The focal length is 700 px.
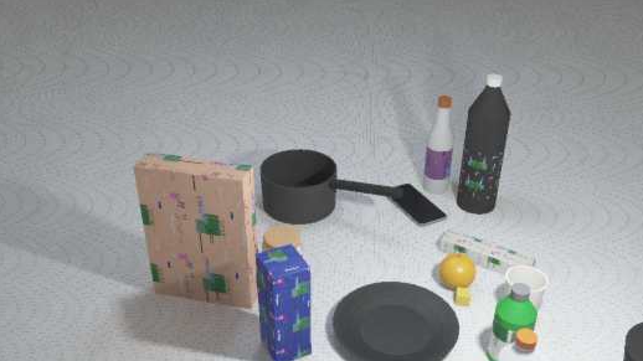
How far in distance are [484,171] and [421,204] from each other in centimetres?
16.4

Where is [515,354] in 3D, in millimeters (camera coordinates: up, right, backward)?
(-252, 282, -997)

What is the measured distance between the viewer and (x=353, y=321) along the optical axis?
1.25 m

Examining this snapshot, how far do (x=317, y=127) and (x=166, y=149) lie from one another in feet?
1.33

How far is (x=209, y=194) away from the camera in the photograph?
116.8 centimetres

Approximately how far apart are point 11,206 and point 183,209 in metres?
0.59

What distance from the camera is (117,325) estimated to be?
4.099ft

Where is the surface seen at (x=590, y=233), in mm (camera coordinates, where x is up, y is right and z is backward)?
(-115, 581, -1490)

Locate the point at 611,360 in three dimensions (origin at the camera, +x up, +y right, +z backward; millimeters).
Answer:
(-309, 498, -1175)

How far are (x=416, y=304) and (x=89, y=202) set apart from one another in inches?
30.96

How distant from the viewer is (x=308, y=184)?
1650 millimetres

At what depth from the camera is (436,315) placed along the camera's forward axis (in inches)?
49.45

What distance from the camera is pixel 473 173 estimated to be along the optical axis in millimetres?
1504

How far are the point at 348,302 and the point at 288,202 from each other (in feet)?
0.98

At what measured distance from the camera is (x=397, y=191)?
1.41 metres

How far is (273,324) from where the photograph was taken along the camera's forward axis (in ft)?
3.67

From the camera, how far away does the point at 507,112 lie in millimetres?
1442
